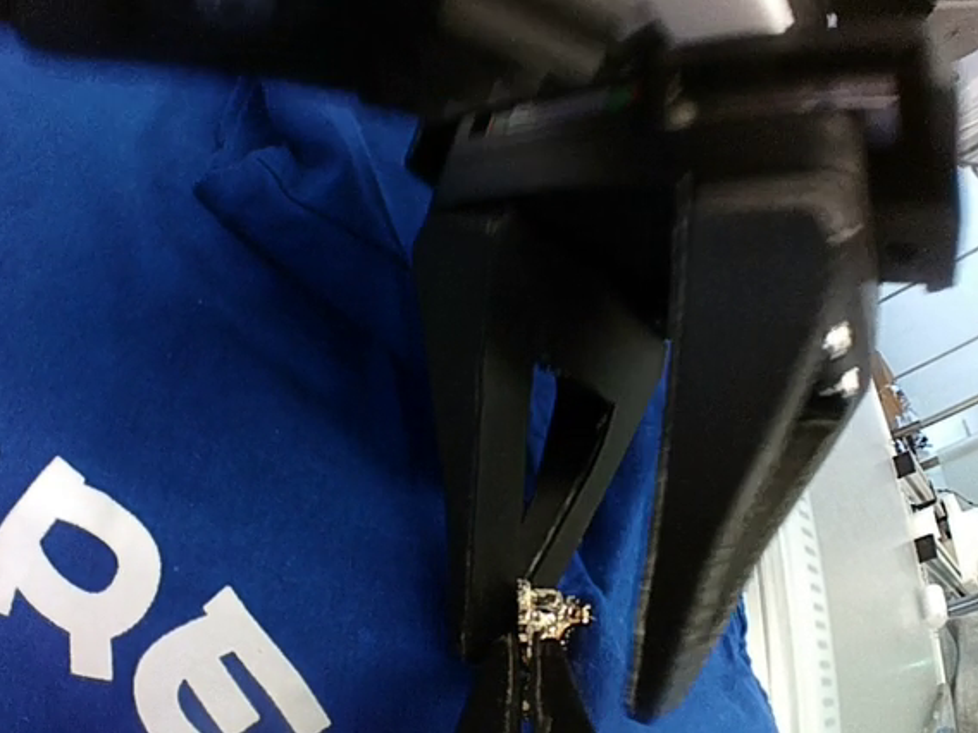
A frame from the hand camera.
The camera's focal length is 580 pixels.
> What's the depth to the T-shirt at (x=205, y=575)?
8.5 cm
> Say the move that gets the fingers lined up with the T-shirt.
Left: 5.5 cm, then up: 1.8 cm
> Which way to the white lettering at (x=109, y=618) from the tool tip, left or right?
Left
